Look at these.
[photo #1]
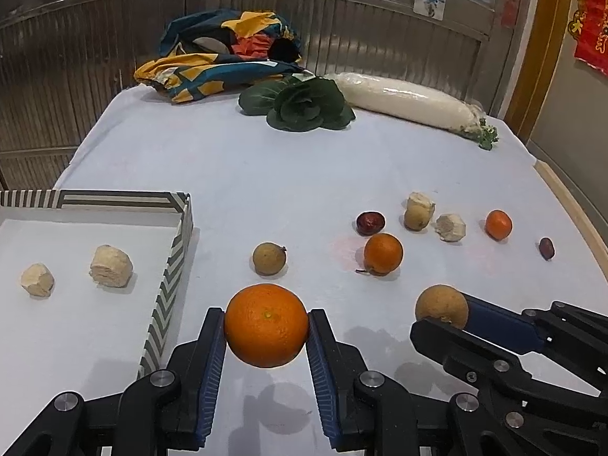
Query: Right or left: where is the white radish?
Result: right
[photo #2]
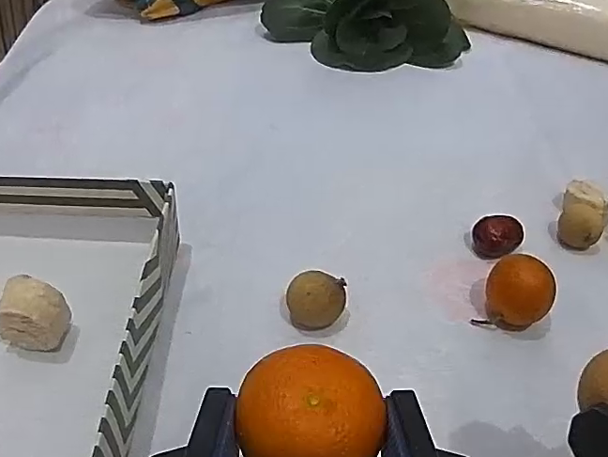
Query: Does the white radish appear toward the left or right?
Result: right
